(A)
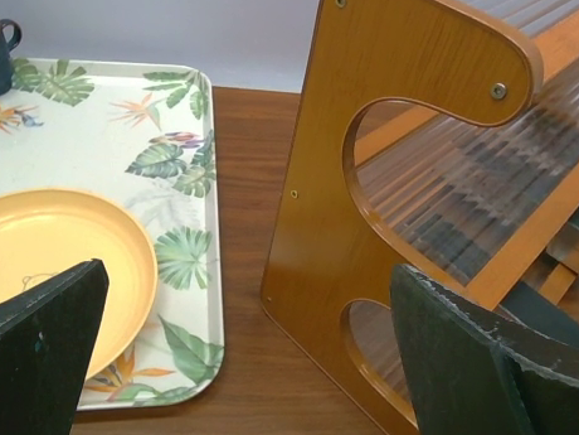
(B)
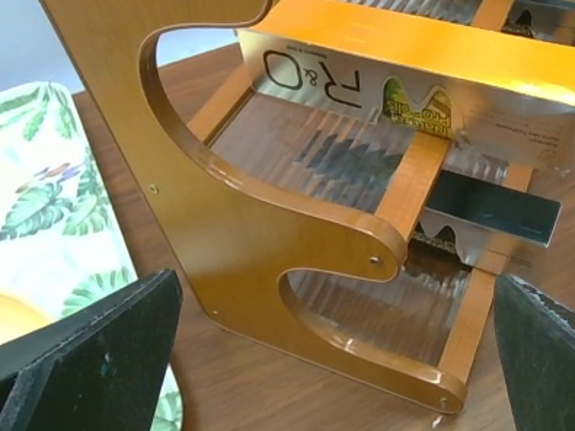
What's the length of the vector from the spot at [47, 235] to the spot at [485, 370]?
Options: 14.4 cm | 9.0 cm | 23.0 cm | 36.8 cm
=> 36.8 cm
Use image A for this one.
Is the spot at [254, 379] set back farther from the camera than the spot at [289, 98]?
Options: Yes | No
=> No
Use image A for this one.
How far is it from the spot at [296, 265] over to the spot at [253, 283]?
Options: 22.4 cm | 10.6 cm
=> 10.6 cm
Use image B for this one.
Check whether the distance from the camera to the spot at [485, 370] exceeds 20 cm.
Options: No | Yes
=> Yes
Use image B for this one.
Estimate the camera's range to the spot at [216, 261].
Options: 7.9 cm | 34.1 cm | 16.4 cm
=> 34.1 cm
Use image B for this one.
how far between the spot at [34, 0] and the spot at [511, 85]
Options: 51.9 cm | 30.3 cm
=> 51.9 cm
